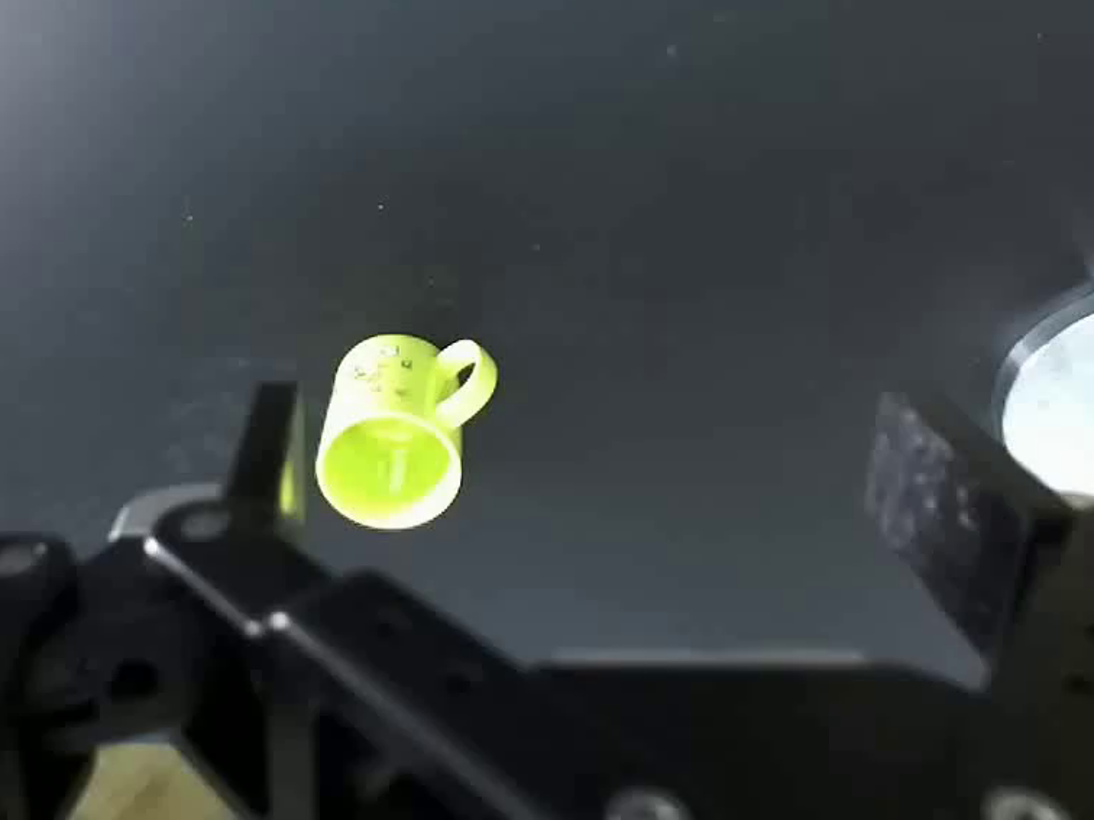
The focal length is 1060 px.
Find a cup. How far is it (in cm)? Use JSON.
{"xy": [398, 412], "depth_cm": 61.6}
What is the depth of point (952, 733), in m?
0.081
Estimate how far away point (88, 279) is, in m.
0.701
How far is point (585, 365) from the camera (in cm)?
71.2
